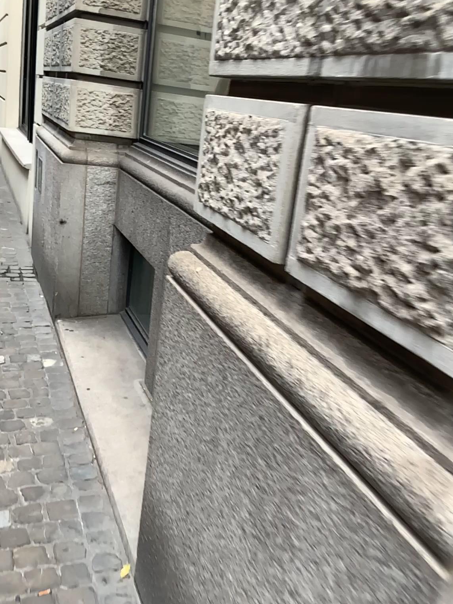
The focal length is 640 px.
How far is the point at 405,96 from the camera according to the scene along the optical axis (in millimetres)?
837

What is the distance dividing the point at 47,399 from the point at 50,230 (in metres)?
1.22

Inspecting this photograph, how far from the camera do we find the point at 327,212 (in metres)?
0.95

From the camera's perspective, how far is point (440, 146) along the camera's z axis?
0.72 m

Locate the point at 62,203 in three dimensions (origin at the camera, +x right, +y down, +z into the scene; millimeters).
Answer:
(-939, -563, 3628)

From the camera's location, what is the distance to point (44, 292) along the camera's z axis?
12.8 feet

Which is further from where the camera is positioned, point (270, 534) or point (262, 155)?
point (262, 155)

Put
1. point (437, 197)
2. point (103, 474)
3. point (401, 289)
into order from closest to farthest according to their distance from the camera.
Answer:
1. point (437, 197)
2. point (401, 289)
3. point (103, 474)

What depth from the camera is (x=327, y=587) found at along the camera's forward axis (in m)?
0.87

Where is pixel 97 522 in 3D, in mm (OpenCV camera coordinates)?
(-429, 735, 2142)

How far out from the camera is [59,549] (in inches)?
78.2

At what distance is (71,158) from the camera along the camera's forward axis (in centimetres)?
359

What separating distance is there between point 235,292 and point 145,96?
2652 millimetres

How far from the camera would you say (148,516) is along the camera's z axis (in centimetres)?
178

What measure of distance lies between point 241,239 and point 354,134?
0.42 meters

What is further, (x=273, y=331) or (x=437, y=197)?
(x=273, y=331)

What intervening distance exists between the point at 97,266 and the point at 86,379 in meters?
0.91

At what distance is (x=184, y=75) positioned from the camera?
3.68 m

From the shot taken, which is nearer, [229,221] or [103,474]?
[229,221]

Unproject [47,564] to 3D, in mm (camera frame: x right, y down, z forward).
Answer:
(-533, 779, 1915)

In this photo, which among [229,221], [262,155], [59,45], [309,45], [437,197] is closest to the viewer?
[437,197]

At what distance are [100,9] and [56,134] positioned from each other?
0.79 m

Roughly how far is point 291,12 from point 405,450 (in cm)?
75
